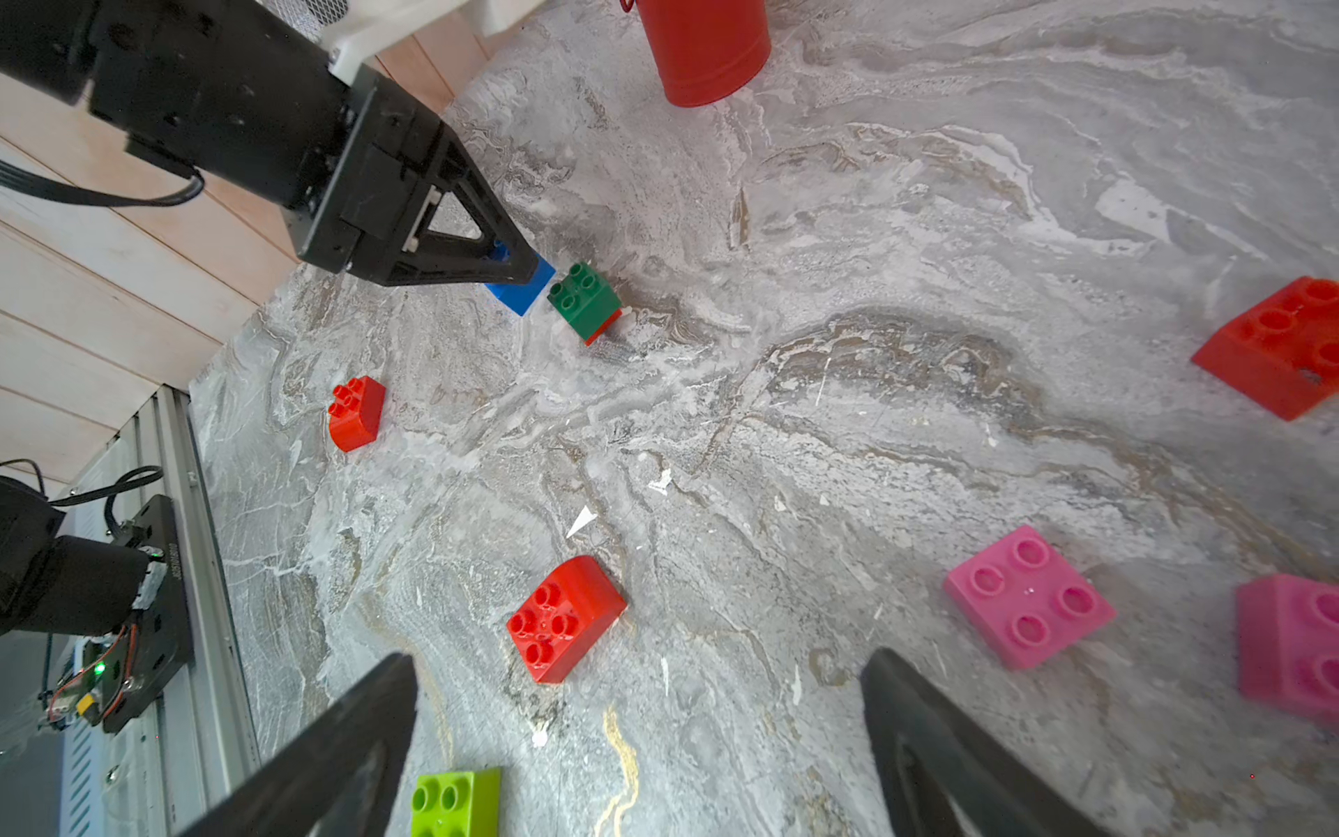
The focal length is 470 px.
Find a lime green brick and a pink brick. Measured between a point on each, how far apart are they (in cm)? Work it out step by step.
Lime green brick: at (456, 801), depth ≈ 19.7 cm
Pink brick: at (1029, 595), depth ≈ 15.4 cm
Difference across the image ≈ 22.8 cm
Depth difference = 19.7 - 15.4 = 4.3 cm
Distance = sqrt(difference across the image^2 + depth difference^2) = sqrt(22.8^2 + 4.3^2) = 23.2 cm
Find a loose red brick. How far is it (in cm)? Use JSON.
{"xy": [565, 621], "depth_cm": 21.2}
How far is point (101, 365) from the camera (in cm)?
53.0
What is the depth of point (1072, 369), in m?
0.195
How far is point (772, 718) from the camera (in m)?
0.185
